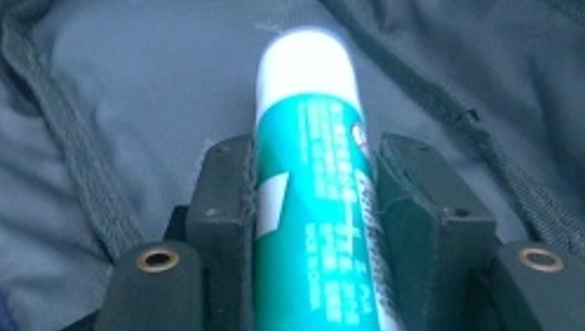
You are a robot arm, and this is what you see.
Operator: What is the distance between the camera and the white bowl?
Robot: I can't spot any white bowl.
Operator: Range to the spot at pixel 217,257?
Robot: The spot at pixel 217,257 sits about 0.071 m away.
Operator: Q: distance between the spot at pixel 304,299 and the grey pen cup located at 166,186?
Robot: I can't find the grey pen cup in this picture.
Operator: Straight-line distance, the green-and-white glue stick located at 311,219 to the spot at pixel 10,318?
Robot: They're about 0.058 m apart.
